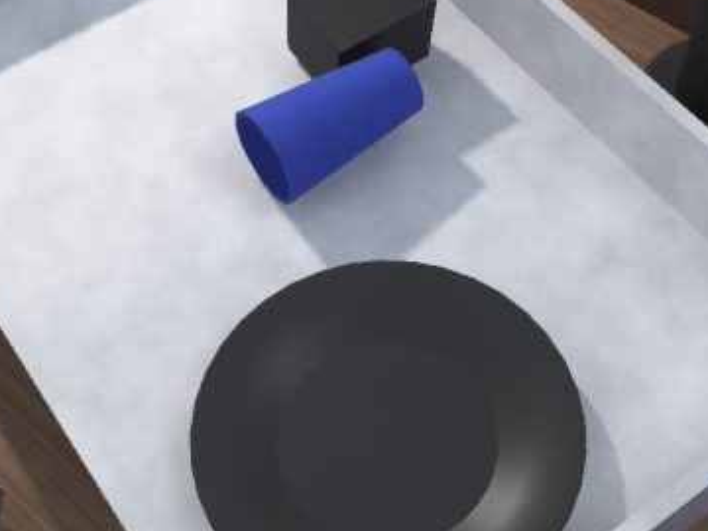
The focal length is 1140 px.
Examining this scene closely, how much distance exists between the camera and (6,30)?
2.733ft

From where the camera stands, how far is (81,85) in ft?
2.63

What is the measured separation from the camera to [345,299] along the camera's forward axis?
0.68 meters

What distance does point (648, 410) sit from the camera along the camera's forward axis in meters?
0.65

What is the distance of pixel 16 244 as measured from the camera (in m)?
0.73

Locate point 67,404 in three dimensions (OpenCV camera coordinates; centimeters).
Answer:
(-14.8, 7.2, 58.9)

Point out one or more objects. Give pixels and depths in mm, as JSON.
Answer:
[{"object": "cup", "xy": [327, 122], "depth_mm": 702}, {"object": "box", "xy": [358, 12], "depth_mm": 744}, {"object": "plate", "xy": [388, 443], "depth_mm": 644}]

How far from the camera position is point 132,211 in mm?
742

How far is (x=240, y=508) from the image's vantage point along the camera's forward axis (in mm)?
615

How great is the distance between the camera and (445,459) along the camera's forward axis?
0.64 m
